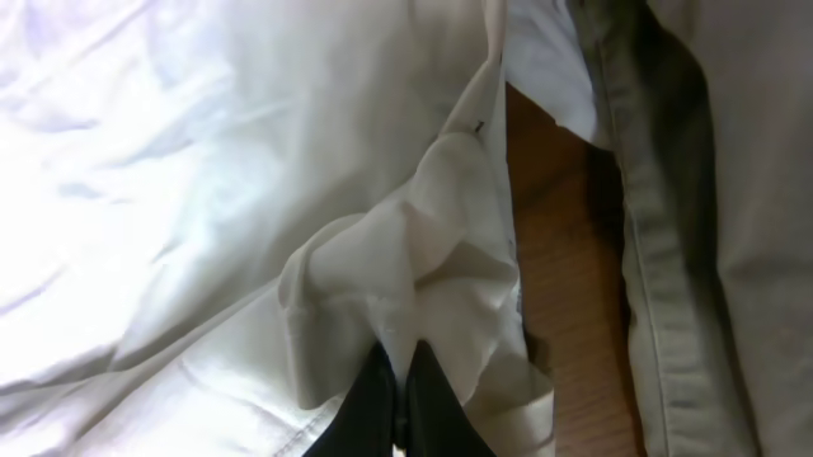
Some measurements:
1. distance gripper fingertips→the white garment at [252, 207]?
The gap is 9.5 cm.
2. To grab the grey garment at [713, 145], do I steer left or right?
That's right.
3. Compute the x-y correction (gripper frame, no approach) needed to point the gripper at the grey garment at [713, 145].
Move the gripper 7.2 cm to the right and 4.9 cm up.
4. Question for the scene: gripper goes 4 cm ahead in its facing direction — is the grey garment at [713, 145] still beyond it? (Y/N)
N
